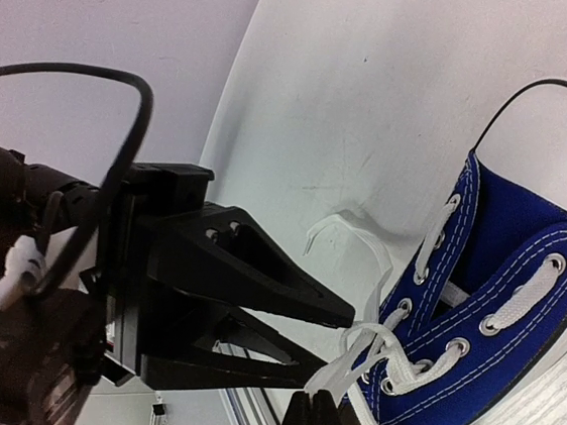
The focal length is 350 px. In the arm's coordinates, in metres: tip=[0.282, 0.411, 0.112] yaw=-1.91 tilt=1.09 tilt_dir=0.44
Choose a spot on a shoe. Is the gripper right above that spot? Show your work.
Shoe: at (517, 267)
Where the gripper would land: (427, 372)
Error right in the image ~ 0.035 m
Error up in the image ~ 0.039 m
Image right, in the arm's axes = (cos(yaw), sin(yaw)) = (cos(-1.91), sin(-1.91)) = (-0.333, -0.943)
Image up, in the arm's axes = (-sin(yaw), cos(yaw)) = (0.943, -0.333)
Move = error right * image right + error up * image up = 0.035 * (-0.333, -0.943) + 0.039 * (0.943, -0.333) = (0.025, -0.046) m
Goal = tip + move = (0.282, 0.411) + (0.025, -0.046) = (0.307, 0.365) m
Distance to move = sqrt(0.025**2 + (-0.046)**2) = 0.052 m
Lined up (within 0.02 m)? 0.052 >= 0.02, so no
